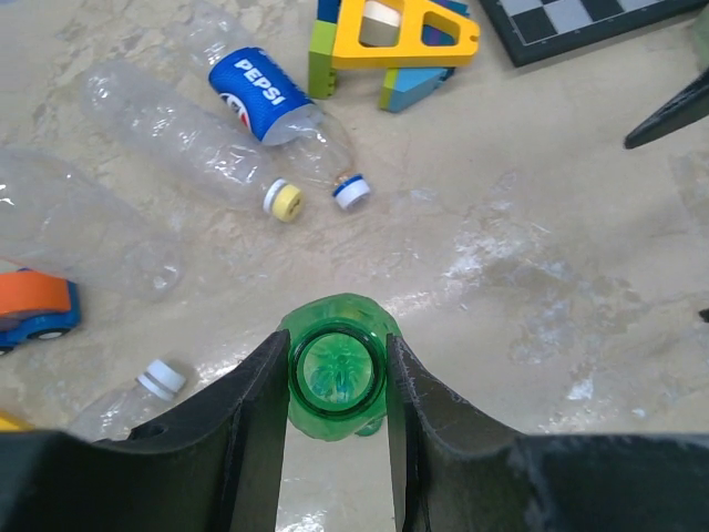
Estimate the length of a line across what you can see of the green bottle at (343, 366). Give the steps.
Actual span: about 4.4 cm
Edges: (336, 296), (351, 433)
Span in the image = sqrt((351 - 336)^2 + (433 - 296)^2) = 138 px
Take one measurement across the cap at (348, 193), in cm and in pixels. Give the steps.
Actual span: about 2.8 cm
Edges: (337, 201), (365, 183)
Span in the image = sqrt((365 - 337)^2 + (201 - 183)^2) = 33 px
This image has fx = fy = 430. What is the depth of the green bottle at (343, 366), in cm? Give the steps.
Depth = focal length * actual span / span in the image = 430 * 4.4 / 138 = 13.7 cm
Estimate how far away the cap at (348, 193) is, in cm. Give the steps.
Depth = focal length * actual span / span in the image = 430 * 2.8 / 33 = 36.5 cm
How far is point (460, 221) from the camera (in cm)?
38.4
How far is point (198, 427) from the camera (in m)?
0.072
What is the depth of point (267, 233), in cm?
38.4
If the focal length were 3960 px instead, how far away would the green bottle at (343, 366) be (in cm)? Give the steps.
Depth = focal length * actual span / span in the image = 3960 * 4.4 / 138 = 126.3 cm
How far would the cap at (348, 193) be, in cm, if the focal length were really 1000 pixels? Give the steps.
Depth = focal length * actual span / span in the image = 1000 * 2.8 / 33 = 84.8 cm
